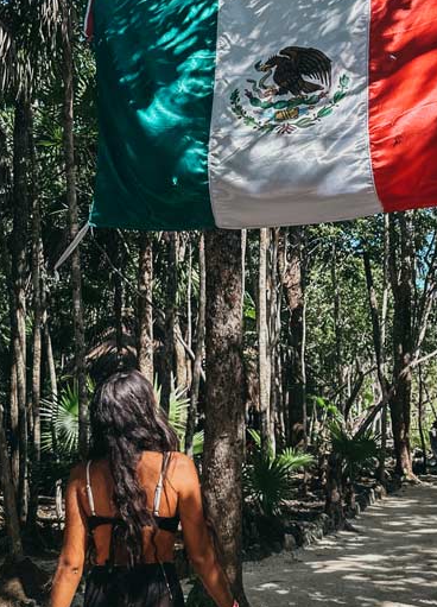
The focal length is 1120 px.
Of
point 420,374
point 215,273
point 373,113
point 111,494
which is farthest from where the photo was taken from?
point 420,374

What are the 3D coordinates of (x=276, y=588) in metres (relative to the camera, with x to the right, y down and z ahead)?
(0.52, 2.58, 10.06)

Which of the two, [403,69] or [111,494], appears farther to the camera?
[403,69]

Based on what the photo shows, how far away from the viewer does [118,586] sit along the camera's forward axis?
11.5 ft

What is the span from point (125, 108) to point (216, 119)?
0.62m

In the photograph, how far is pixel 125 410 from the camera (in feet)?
11.7

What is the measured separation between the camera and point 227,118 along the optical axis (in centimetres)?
706

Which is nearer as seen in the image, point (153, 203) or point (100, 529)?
point (100, 529)

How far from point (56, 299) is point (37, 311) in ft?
36.4

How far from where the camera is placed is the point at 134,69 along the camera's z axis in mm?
7277

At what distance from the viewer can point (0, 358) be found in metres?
29.2

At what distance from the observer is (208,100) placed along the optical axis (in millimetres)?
7138

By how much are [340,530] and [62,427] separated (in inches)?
149

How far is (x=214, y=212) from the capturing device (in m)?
7.00

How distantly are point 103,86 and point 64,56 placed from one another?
3.79 meters

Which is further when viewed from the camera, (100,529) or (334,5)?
(334,5)

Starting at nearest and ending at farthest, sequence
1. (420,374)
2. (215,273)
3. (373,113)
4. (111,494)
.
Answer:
1. (111,494)
2. (373,113)
3. (215,273)
4. (420,374)

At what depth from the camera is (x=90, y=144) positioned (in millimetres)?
17834

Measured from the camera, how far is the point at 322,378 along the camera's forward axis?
122 ft

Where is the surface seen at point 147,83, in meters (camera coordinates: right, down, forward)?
(-0.45, -1.42, 7.24)

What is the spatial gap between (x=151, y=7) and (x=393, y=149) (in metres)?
1.93

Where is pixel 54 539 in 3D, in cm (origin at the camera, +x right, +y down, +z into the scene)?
(-193, 278, 1316)

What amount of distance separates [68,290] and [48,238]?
322 cm
